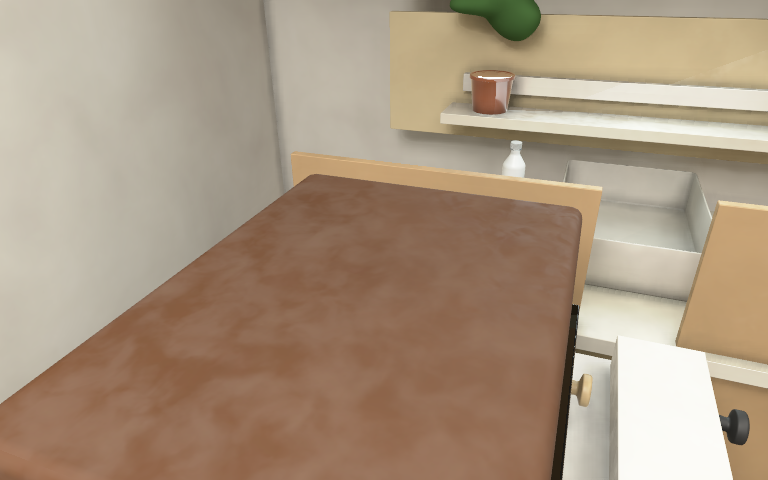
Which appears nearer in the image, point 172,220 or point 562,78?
point 562,78

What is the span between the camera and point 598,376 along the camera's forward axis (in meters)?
0.840

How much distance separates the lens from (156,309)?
50.6 cm

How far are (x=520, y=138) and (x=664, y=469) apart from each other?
1.146 meters

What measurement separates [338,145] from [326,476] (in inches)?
69.35

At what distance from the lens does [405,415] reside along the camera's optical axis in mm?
386

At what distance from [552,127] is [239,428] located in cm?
126.3

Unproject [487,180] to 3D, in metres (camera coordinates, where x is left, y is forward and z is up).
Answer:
(-0.194, 1.009, 0.111)

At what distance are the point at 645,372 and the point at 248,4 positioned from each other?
164.4cm

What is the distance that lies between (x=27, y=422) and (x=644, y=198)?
1573 mm

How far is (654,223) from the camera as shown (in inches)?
57.93

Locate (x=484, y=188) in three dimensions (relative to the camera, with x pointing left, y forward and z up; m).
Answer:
(-0.190, 1.018, 0.097)

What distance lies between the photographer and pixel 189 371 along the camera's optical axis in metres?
0.430

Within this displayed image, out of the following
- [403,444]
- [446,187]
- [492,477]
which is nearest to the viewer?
[492,477]

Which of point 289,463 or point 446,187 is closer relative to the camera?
point 289,463

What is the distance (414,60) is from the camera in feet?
5.301

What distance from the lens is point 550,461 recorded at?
1.177 feet

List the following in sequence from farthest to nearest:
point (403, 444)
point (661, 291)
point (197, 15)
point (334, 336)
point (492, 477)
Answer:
1. point (197, 15)
2. point (661, 291)
3. point (334, 336)
4. point (403, 444)
5. point (492, 477)

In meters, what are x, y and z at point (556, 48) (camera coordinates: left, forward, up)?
(-0.468, 1.464, 0.520)

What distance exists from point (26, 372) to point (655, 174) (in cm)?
168.7

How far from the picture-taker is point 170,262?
163.7 cm

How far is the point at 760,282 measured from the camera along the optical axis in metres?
0.917

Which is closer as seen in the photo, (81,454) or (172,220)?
(81,454)
